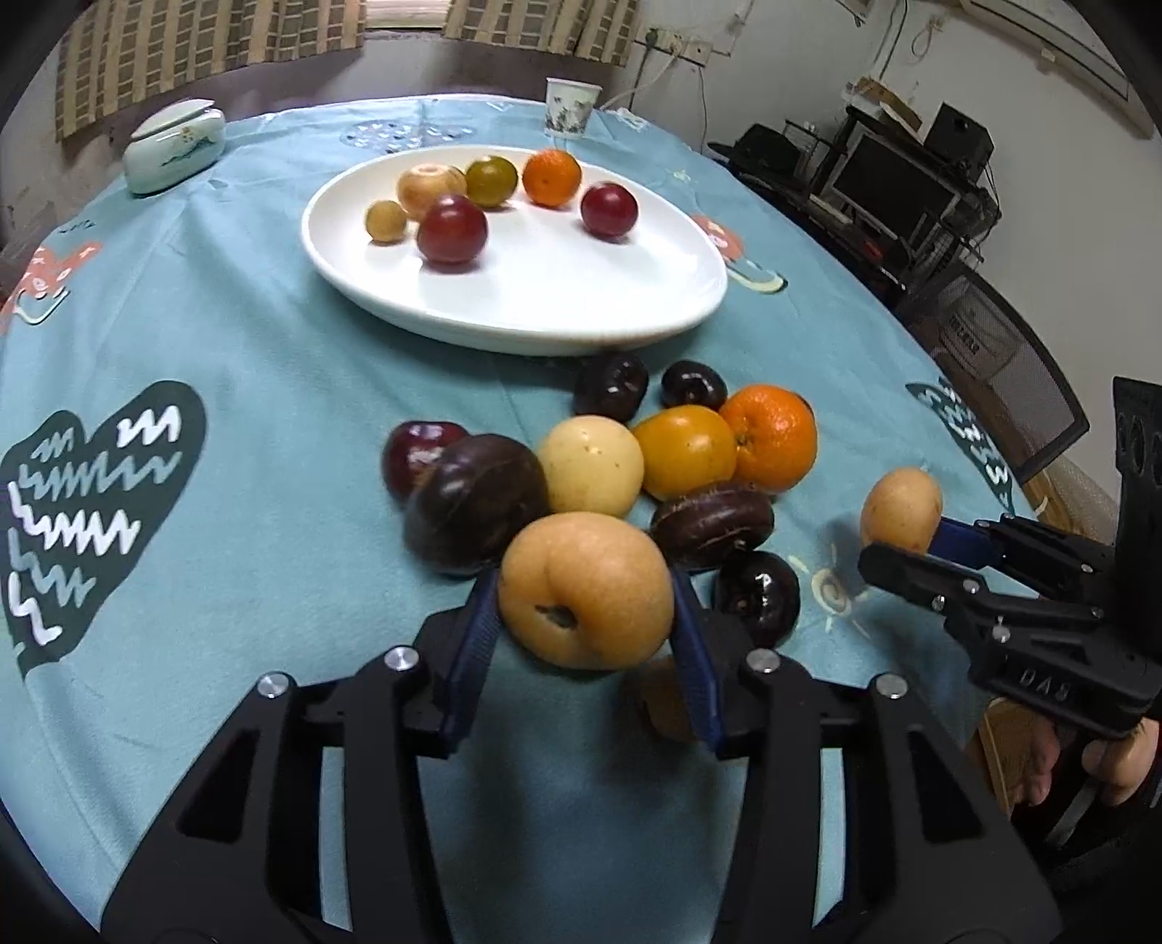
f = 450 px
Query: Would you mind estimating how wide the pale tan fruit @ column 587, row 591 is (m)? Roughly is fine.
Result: It's about 0.04 metres across.
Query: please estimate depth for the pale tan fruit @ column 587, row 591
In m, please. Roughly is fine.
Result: About 0.10 metres.
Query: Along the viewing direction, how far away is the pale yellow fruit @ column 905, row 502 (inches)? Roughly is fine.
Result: I'd say 5 inches.
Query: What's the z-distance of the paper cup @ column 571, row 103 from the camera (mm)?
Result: Around 430 millimetres.
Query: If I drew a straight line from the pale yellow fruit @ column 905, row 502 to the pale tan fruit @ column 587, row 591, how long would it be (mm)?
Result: 128 millimetres or so.
